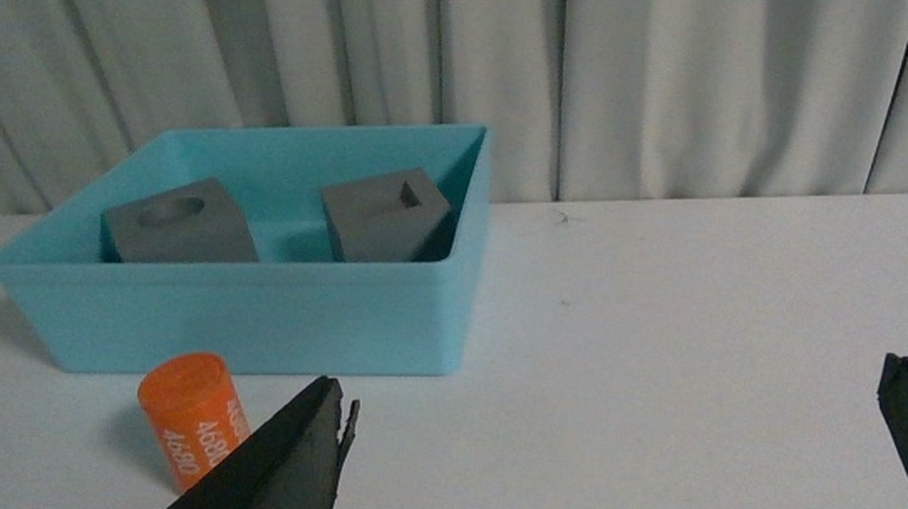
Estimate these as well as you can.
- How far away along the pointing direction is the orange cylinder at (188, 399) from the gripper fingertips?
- Around 0.189 meters forward.
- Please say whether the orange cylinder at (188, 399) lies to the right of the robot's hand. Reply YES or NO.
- NO
